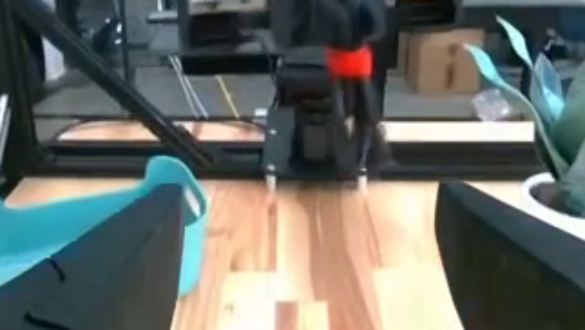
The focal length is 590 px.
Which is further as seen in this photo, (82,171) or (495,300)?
(82,171)

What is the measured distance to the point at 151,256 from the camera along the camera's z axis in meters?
0.083

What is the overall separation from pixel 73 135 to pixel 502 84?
564mm

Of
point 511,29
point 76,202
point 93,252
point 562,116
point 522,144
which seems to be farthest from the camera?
point 522,144

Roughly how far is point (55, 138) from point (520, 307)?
2.492ft

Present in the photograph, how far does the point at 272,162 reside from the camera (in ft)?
2.274

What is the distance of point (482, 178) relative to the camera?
713 mm

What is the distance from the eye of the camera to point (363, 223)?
626mm

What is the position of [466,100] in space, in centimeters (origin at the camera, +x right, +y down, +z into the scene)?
(91.6, -34.7, 314.9)

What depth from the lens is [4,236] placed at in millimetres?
549

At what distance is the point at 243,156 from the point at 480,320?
0.641 metres

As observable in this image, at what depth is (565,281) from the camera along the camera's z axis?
71 mm

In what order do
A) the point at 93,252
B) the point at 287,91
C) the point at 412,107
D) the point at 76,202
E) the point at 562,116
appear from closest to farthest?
the point at 93,252 → the point at 562,116 → the point at 76,202 → the point at 287,91 → the point at 412,107

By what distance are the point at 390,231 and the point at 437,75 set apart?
275.9cm

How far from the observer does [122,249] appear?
0.250 feet

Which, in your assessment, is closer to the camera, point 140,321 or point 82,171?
point 140,321

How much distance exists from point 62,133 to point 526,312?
0.794m

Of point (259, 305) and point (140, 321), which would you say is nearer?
point (140, 321)

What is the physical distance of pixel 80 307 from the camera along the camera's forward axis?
62 millimetres

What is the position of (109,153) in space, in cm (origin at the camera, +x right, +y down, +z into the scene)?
(-23.1, -1.5, 73.1)

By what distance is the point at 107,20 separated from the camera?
352.5 centimetres

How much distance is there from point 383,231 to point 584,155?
0.210m

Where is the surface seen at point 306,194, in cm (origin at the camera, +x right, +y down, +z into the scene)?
(1.5, 3.2, 67.9)
